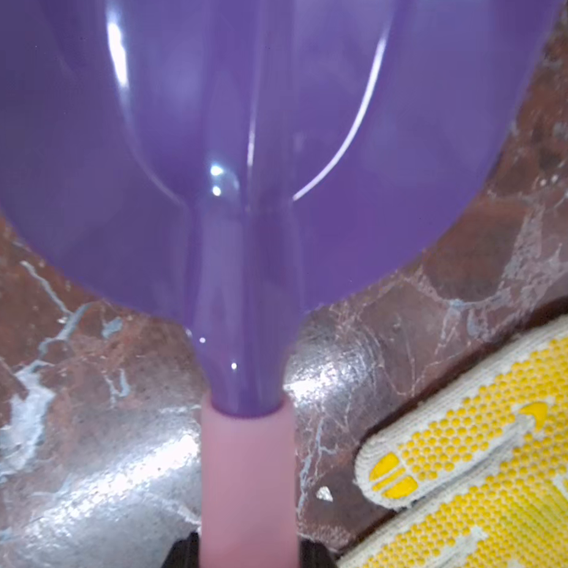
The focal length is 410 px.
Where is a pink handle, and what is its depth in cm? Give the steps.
Location: (250, 551)
Edge pixels: (199, 542), (298, 542)
Size in the image = 298 − 199 = 99 px
Physical size ≈ 1.9 cm
Distance from the camera = focal length × physical size ÷ size in the image = 410 × 1.9 ÷ 99 = 7.9 cm
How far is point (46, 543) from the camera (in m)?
0.16
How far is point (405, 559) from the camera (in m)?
0.17
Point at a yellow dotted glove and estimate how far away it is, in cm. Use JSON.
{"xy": [551, 464], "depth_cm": 15.8}
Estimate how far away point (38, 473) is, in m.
0.15
